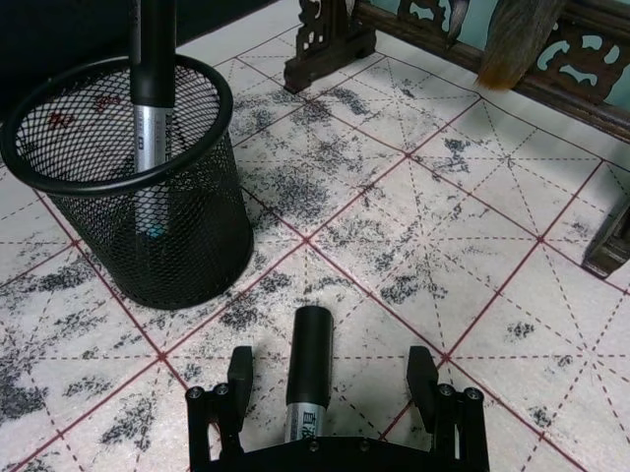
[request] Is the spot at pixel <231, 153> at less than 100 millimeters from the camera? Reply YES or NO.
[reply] NO.
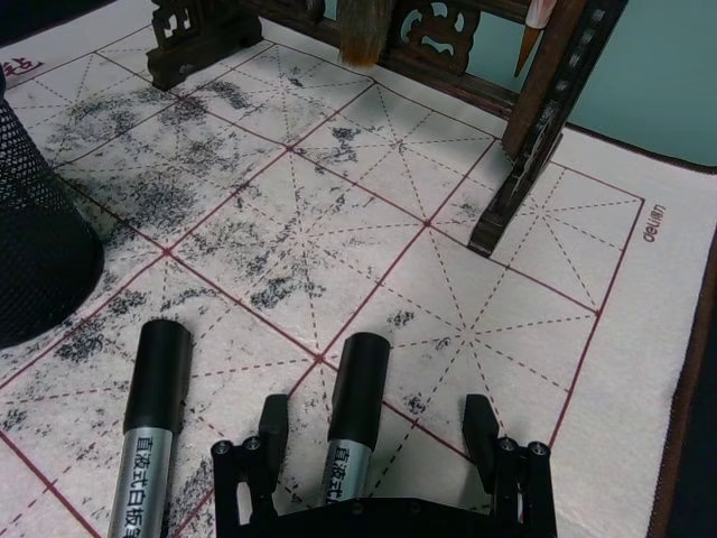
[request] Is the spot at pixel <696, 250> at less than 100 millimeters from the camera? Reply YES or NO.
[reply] NO.
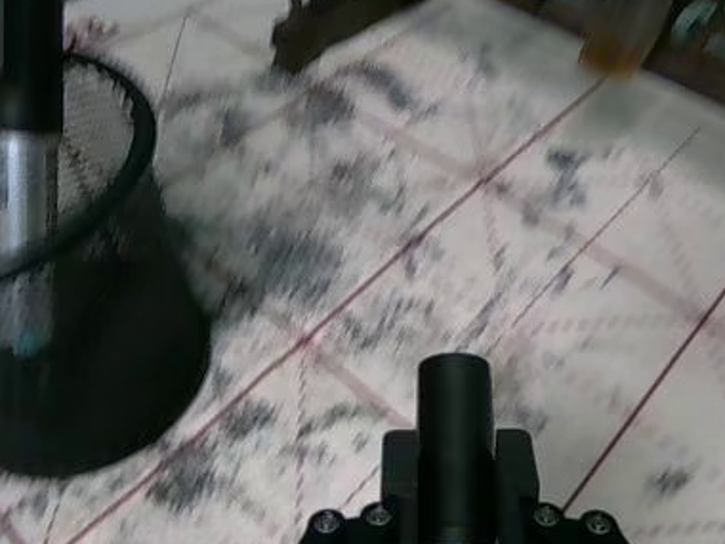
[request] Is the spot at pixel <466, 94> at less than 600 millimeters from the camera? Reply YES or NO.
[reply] YES.
